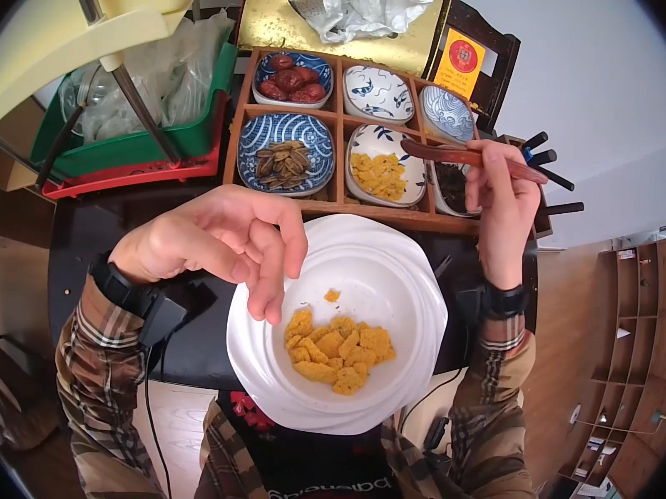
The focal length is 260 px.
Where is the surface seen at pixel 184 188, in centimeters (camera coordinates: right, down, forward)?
(-17.6, -7.2, 26.1)

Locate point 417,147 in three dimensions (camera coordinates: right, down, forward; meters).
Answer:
(0.084, -0.100, 0.229)

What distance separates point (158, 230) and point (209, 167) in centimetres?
15.2

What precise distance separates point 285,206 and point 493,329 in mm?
263

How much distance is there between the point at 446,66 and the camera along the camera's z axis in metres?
0.32

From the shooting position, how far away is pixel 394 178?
287 mm

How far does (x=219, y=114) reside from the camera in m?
0.24

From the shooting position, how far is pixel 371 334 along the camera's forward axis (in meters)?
0.25

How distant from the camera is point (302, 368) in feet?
0.74

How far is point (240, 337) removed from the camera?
19.7 cm

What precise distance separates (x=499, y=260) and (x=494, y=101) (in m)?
0.37

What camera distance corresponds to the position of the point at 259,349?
0.661 feet

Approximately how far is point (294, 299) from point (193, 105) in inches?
8.83

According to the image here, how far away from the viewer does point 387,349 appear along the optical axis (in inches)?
9.90

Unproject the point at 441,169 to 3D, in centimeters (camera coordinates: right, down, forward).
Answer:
(14.0, -10.3, 29.8)

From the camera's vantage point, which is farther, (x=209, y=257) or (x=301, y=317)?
(x=301, y=317)

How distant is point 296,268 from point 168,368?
22.3 cm

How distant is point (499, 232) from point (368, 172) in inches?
6.13

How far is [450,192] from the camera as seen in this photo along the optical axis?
0.964 ft
